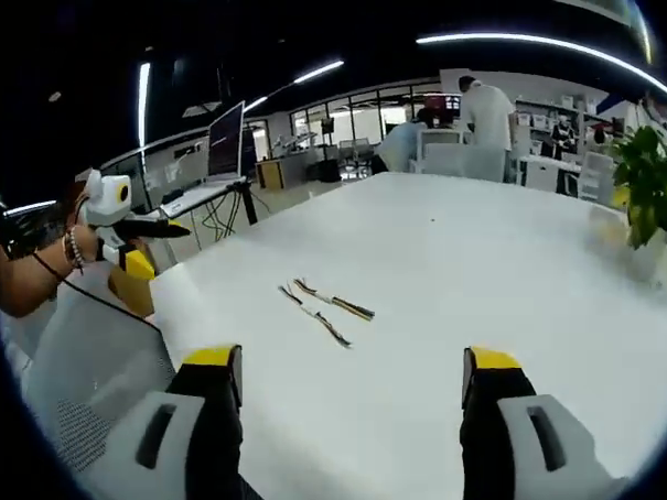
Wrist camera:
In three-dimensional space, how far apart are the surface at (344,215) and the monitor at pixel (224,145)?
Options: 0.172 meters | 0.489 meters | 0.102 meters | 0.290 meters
0.489 meters

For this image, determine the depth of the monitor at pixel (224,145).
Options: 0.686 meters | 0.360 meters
0.686 meters

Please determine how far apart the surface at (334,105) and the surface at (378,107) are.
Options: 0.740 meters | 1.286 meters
1.286 meters

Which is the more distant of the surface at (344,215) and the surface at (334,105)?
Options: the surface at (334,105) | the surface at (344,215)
the surface at (334,105)

